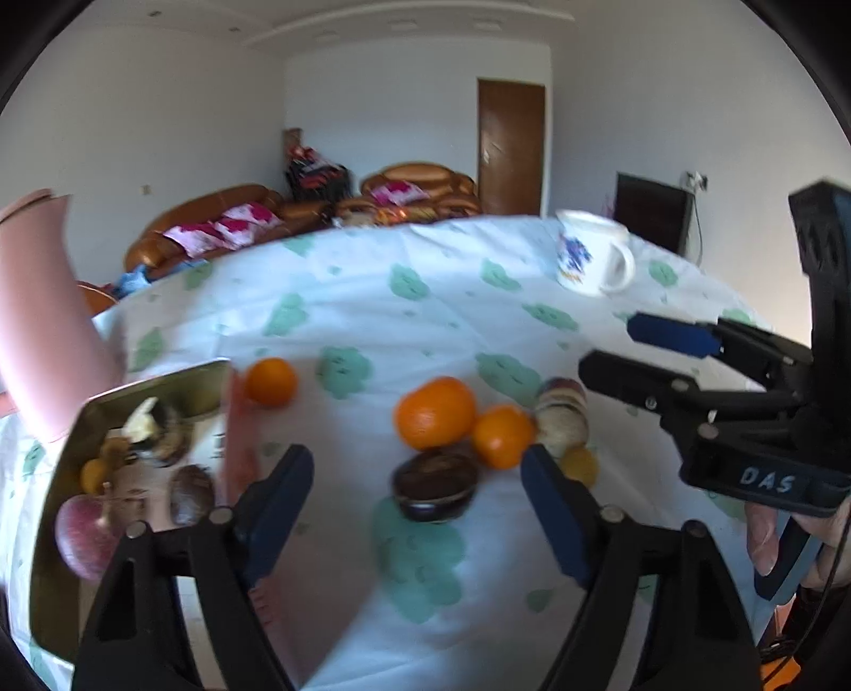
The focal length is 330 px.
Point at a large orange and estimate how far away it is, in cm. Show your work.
Position in the image: (439, 413)
Edge pixels: (395, 427), (475, 400)
Apparent size = √((475 - 395)² + (427 - 400)²) = 84 px
Actual size ≈ 4.6 cm
Depth = focal length × actual size / apparent size = 330 × 4.6 / 84 = 18.1 cm
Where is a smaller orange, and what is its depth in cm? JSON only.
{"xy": [270, 380], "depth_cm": 20.9}
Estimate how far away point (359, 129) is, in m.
3.412
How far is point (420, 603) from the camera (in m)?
0.116
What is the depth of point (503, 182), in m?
3.677
